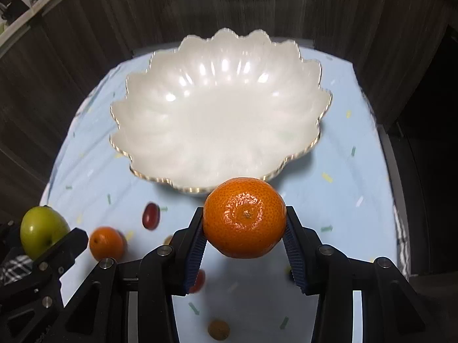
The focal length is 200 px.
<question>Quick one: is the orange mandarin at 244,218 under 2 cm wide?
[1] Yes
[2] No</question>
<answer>2</answer>
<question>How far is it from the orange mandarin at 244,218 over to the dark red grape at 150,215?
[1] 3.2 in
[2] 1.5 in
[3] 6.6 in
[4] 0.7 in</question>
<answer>3</answer>
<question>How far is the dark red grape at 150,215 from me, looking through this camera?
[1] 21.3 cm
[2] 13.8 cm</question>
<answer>1</answer>
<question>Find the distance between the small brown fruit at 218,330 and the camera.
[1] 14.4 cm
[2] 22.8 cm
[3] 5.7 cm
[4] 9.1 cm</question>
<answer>1</answer>
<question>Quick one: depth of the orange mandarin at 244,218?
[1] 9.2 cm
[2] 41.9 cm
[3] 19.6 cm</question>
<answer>1</answer>
